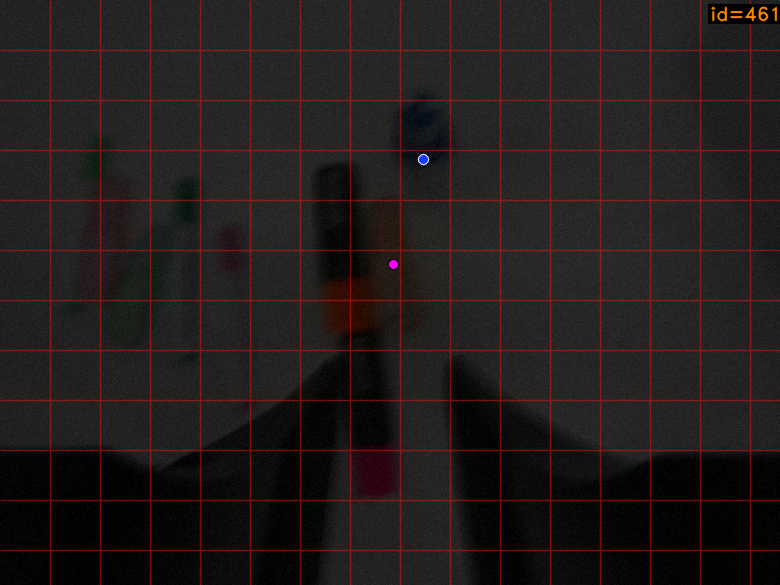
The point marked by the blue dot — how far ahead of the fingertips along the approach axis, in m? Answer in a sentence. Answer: The fingertips would come level with the point marked by the blue dot after a forward move of 0.096 metres.
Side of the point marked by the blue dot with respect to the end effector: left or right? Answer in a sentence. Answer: To reach the point marked by the blue dot, the hand has to go right.
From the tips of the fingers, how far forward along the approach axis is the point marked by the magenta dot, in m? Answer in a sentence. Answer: Depth-wise, along the approach, the point marked by the magenta dot lies in front of the fingers by 0.123 metres.
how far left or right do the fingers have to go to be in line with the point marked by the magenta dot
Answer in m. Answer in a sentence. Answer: In the left-right direction, the point marked by the magenta dot is displaced from the claw by 0.003 metres left.
